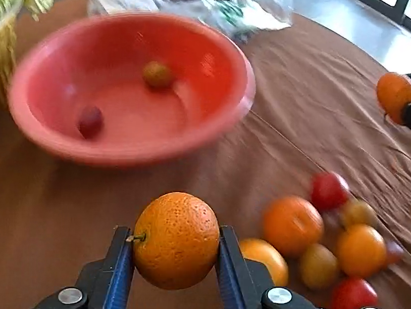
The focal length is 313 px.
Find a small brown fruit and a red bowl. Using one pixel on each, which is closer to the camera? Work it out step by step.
Small brown fruit: at (158, 74), depth ≈ 29.5 cm
Red bowl: at (224, 115), depth ≈ 20.4 cm
Compare the depths: 20.4 < 29.5
Closer: red bowl
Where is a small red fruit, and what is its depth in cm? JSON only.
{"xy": [89, 121], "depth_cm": 25.9}
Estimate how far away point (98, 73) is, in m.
0.30
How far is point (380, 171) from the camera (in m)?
0.25
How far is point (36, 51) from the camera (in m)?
0.25
